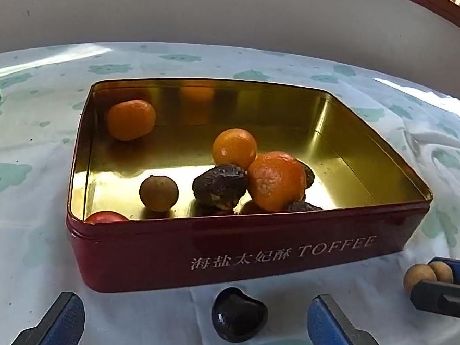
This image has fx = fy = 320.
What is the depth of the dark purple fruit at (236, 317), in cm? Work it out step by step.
True size ~ 2.4 cm
Edge pixels: (224, 339), (249, 296)
Size in the image = sqrt((249 - 224)**2 + (339 - 296)**2) = 50 px
Distance from the camera = focal length * true size / size in the image = 320 * 2.4 / 50 = 15.4 cm
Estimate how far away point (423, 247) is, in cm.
21.0
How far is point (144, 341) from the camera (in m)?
0.147
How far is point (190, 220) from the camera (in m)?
0.140
